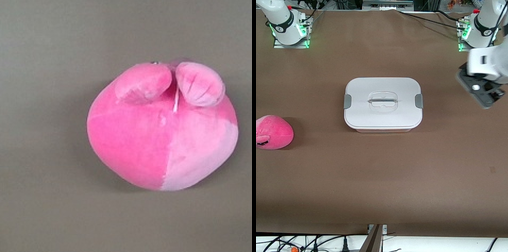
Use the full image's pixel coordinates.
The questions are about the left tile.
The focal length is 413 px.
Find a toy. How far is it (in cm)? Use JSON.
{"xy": [163, 127], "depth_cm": 44.9}
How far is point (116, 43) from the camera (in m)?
0.571
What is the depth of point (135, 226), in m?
0.610
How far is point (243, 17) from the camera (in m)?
0.562
